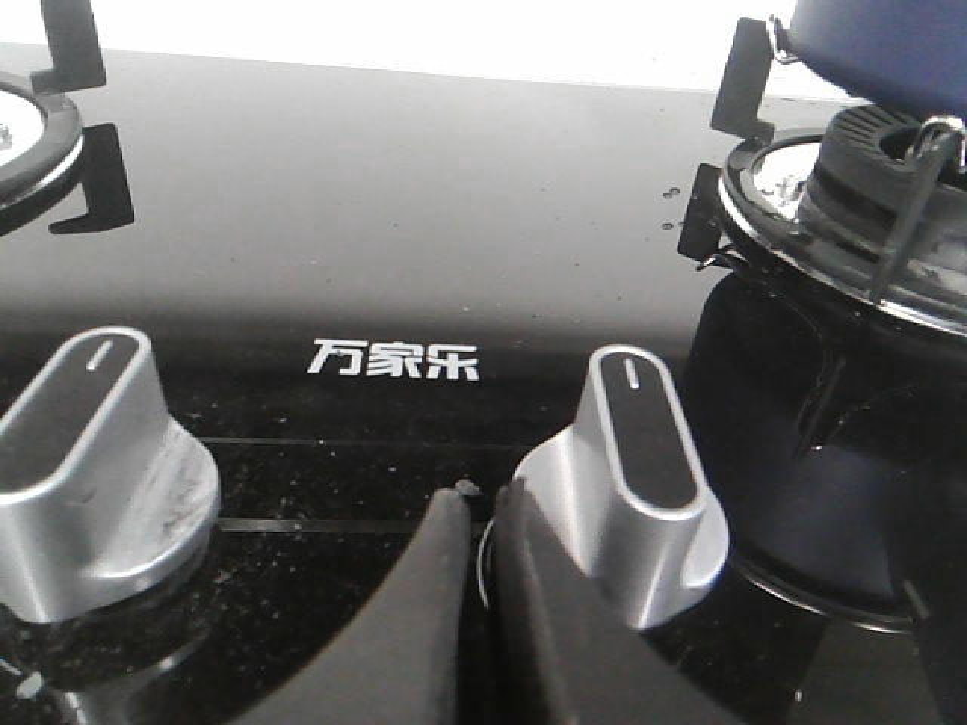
lateral correction for the silver knob at (109, 490) = left by 6.1 cm
approach-axis distance from the jaw tips to the silver knob at (109, 490) = 1.0 cm
